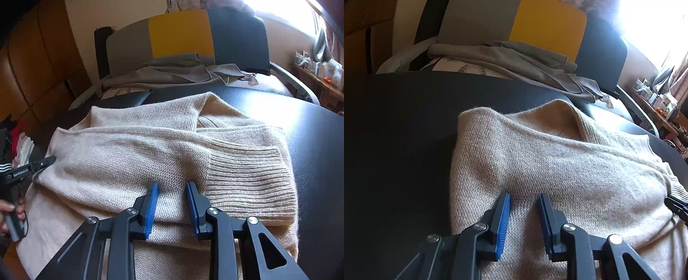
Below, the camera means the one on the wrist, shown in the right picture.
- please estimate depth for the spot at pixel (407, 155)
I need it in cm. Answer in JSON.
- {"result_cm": 13.8}
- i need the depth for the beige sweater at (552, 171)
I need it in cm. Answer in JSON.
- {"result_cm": 13.4}
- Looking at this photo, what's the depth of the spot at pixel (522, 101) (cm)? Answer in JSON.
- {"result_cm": 27.2}
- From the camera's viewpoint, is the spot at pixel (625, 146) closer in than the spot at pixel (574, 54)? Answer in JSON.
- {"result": true}
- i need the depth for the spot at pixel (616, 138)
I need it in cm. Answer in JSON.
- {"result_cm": 21.5}
